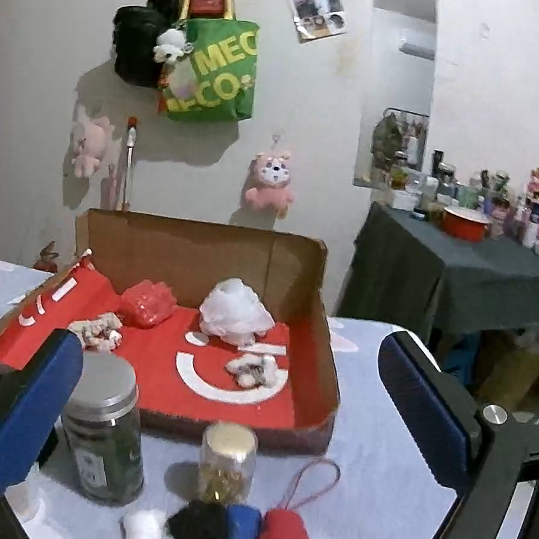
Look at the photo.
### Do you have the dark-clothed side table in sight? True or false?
True.

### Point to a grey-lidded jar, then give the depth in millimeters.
x=105, y=435, 205 mm

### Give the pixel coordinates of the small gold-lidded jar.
x=226, y=462

